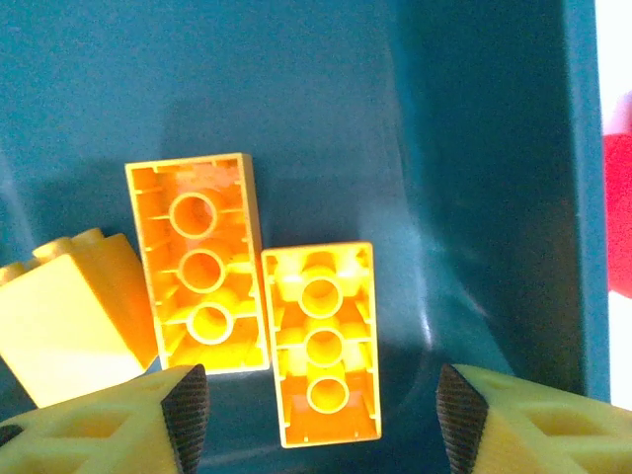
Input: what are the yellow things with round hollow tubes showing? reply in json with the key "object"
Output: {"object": "toy building bricks"}
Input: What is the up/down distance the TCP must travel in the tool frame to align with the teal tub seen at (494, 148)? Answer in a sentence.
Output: According to the wrist camera, the teal tub seen at (494, 148) sits relative to the claw's center line at 5.2cm up.
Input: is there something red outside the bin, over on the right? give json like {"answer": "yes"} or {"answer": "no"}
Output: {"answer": "yes"}
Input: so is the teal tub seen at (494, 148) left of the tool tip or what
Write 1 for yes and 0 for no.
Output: 0
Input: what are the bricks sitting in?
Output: a teal bin
